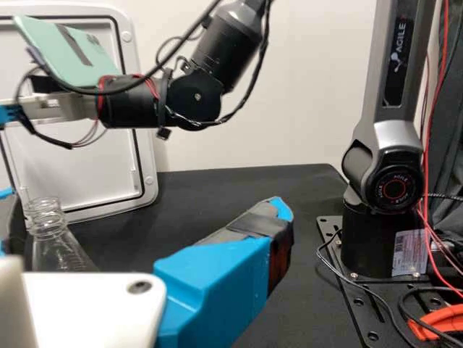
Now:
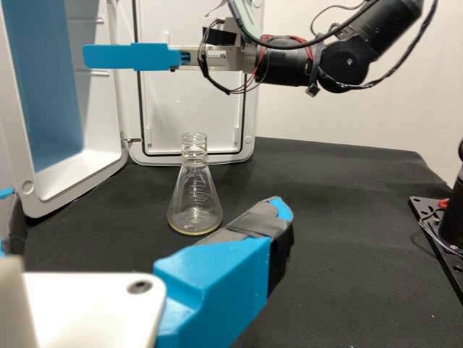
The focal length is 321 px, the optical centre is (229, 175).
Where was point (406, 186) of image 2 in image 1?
[316, 204]
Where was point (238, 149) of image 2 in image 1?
[140, 193]
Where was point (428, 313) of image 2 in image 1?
out of view
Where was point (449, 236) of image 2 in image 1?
[350, 262]
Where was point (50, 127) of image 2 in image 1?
out of view
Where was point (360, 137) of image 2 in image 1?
[273, 156]
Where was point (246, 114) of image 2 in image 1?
[141, 155]
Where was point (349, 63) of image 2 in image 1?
[197, 99]
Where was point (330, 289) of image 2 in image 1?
out of view
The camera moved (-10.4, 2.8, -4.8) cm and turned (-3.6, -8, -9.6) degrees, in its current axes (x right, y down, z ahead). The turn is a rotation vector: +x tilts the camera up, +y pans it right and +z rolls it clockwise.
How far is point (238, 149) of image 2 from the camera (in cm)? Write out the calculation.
In image 1: (140, 193)
Lens distortion: small
With the camera's turn undone = (140, 193) rotated by (3.6, 8, 9.6) degrees = (187, 162)
Shift in x = 187 − 238 = -51 px
Pixels from centre = 187 − 229 = -42 px
Depth = (focal length × move right − pixels from centre × move ahead) ÷ shift = (321 × (-10.4) − (-42) × (-4.8)) ÷ (-51) = (-3338.4 − 201.6) ÷ (-51) = -3540 ÷ (-51) = 69.4 cm
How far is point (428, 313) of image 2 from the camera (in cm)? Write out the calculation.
In image 1: out of view, so can't triangulate
Depth ≈ 33.1 cm
